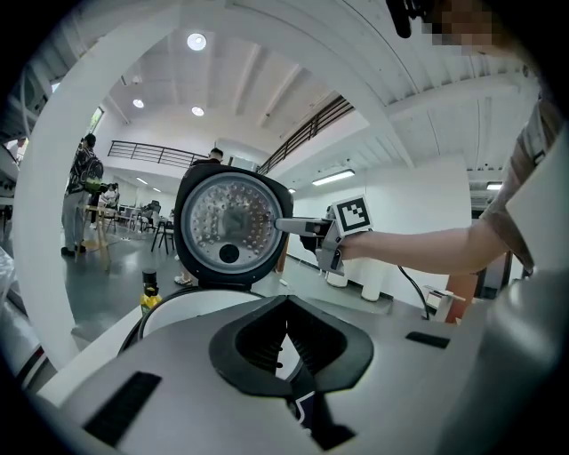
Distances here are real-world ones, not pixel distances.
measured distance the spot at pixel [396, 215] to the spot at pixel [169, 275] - 370 centimetres
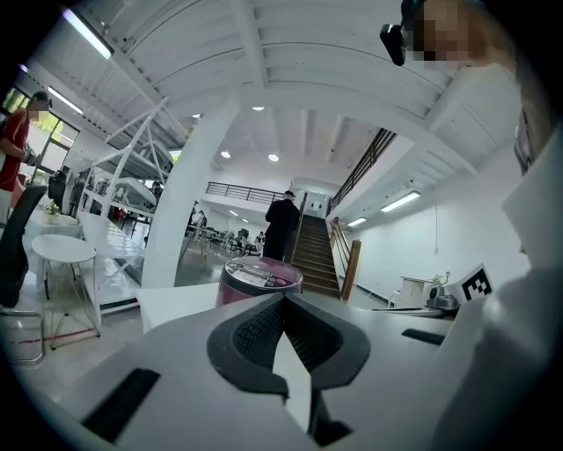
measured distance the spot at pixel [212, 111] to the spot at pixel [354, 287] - 532 centimetres
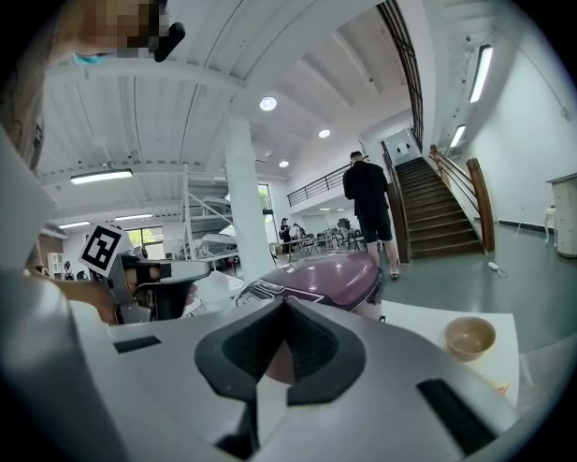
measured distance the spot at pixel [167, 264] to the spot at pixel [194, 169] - 315 centimetres
